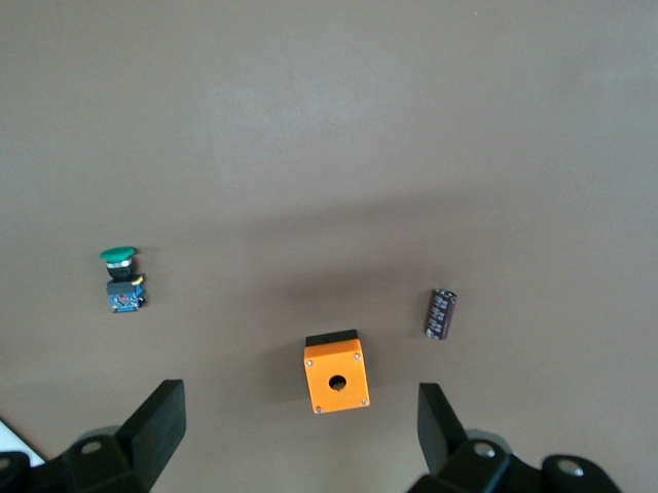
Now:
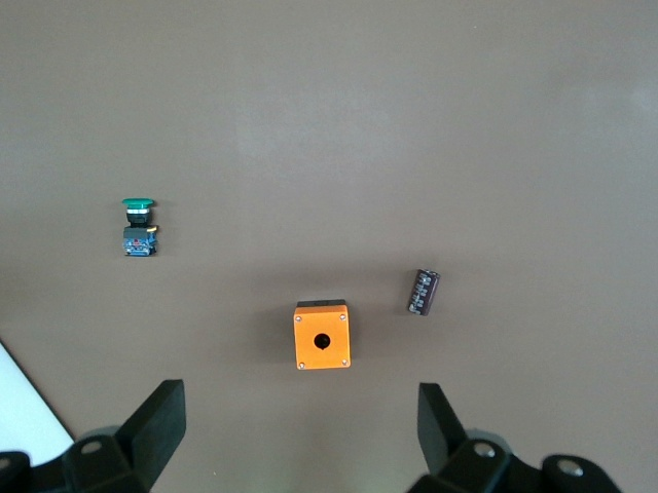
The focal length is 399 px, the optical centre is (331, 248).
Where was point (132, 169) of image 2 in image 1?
[106, 217]
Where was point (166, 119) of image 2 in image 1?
[135, 157]
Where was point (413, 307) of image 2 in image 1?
[431, 332]
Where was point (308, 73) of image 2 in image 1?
[290, 87]
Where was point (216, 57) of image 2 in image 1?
[182, 80]
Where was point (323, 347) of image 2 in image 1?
[339, 389]
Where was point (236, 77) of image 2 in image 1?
[209, 101]
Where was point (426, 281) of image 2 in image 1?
[442, 305]
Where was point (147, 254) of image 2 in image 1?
[136, 308]
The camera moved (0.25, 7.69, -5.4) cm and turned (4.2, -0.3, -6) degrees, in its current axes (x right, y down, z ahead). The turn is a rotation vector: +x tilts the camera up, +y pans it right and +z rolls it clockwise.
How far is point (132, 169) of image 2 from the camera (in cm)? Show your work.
In image 1: (106, 217)
Lens distortion: small
Without the rotation = (106, 217) rotated by (-4.2, 0.3, 6) degrees = (113, 223)
Disparity in y = 223 - 169 = 54 px
Pixels from centre = 223 - 248 = -25 px
Depth = (focal length · move down - pixels from centre · move ahead) / disparity = (399 · 7.69 - (-25) · (-5.4)) / 54 = (3068.31 - 135) / 54 = 2933.31 / 54 = 54.3 cm
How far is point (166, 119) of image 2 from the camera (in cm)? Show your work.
In image 1: (135, 157)
Lens distortion: small
Without the rotation = (135, 157) rotated by (-4.2, 0.3, 6) degrees = (149, 168)
Disparity in y = 168 - 119 = 49 px
Pixels from centre = 168 - 248 = -80 px
Depth = (focal length · move down - pixels from centre · move ahead) / disparity = (399 · 7.69 - (-80) · (-5.4)) / 49 = (3068.31 - 432) / 49 = 2636.31 / 49 = 53.8 cm
